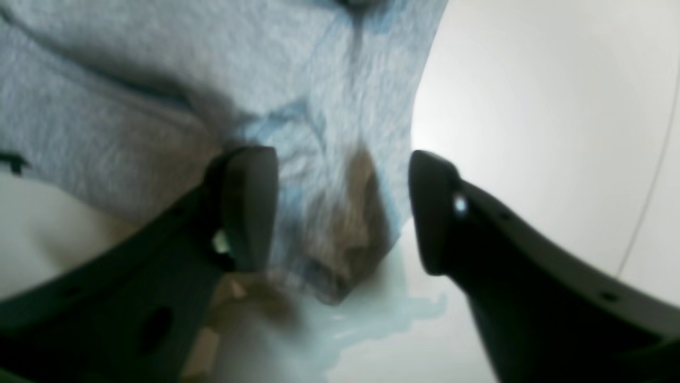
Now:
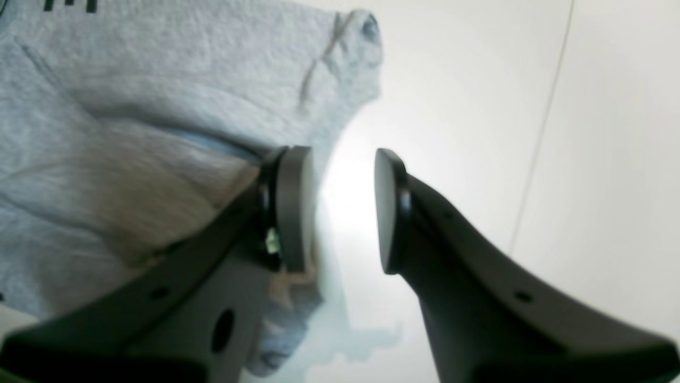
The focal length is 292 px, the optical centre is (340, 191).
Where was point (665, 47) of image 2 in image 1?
out of view
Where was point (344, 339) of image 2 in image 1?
hidden
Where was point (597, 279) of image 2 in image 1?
out of view
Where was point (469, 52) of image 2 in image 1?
out of view
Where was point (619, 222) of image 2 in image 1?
out of view
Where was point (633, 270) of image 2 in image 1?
out of view
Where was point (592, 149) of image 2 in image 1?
out of view
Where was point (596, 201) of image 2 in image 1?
out of view
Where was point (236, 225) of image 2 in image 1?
on the gripper
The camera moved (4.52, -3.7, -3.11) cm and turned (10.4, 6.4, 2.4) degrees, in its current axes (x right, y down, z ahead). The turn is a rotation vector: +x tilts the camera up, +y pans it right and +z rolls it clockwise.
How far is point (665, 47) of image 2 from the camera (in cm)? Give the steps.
In image 1: out of view, so can't triangulate
Depth by eye ≈ 24.9 cm
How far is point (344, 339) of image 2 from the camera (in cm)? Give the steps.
In image 1: hidden, so can't triangulate
Depth by eye ≈ 19.8 cm
